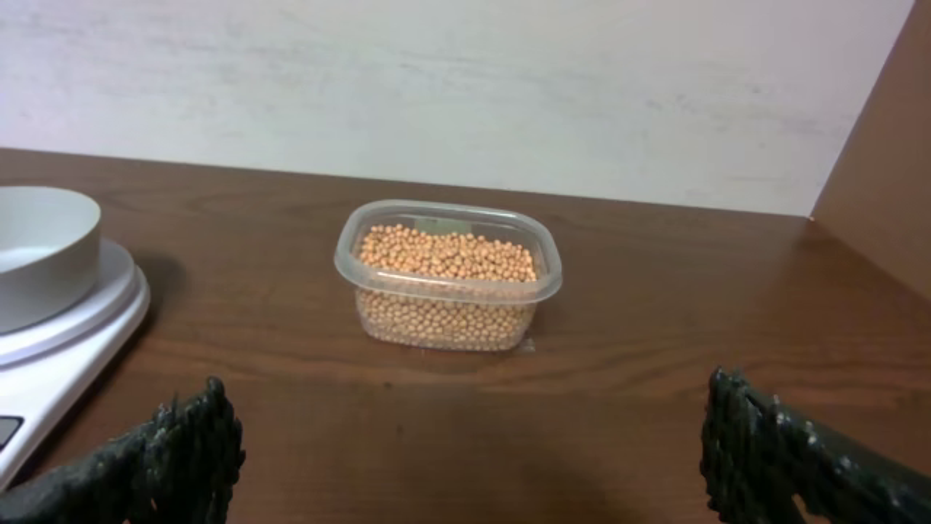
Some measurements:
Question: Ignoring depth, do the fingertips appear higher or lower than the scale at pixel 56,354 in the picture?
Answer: lower

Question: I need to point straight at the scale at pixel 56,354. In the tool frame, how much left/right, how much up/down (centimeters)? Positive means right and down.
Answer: (-24.3, 9.6)

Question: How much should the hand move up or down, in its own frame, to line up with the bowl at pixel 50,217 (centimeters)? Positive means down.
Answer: 3.5

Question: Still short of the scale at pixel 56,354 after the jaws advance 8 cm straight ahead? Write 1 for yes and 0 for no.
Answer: 1

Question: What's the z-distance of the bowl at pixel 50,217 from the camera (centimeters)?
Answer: 31.8

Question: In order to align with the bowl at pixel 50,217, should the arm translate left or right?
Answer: left

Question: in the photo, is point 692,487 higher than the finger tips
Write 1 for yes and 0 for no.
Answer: 0

